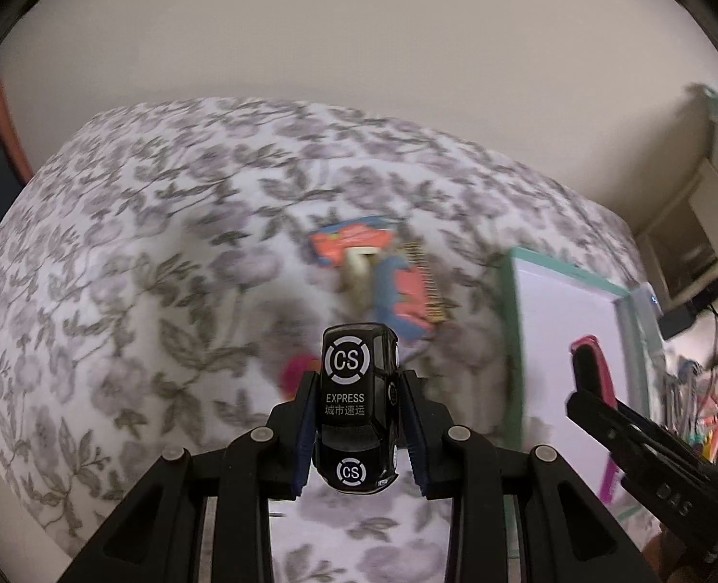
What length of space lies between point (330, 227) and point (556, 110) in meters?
0.435

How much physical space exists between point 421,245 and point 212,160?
0.932 ft

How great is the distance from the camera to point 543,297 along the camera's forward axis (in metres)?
0.283

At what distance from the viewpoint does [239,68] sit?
1.242 ft

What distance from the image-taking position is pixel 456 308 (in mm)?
263

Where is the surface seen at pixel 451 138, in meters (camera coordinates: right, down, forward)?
(0.149, -0.249, 0.415)

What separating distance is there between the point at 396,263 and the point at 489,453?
17.0cm

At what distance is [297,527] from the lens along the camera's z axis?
0.157 meters

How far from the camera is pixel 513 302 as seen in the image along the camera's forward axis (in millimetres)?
250

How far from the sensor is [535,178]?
407 millimetres

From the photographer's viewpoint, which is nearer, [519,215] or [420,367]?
[420,367]

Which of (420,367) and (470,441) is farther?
(420,367)

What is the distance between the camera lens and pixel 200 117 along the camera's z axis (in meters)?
0.379

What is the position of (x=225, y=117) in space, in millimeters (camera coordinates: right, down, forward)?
(-212, -284, 381)

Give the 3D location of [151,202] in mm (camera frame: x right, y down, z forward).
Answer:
(-247, -109, 279)

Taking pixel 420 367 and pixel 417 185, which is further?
pixel 417 185

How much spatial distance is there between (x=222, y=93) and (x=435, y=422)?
600 mm

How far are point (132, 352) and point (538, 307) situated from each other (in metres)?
0.398

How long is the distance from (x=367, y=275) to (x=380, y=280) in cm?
2.6

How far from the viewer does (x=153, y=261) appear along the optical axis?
24.2 cm

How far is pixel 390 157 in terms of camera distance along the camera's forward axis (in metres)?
0.360

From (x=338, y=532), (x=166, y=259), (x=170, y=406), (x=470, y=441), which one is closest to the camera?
(x=470, y=441)

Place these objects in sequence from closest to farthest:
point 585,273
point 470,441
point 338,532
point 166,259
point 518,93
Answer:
point 470,441, point 338,532, point 166,259, point 585,273, point 518,93
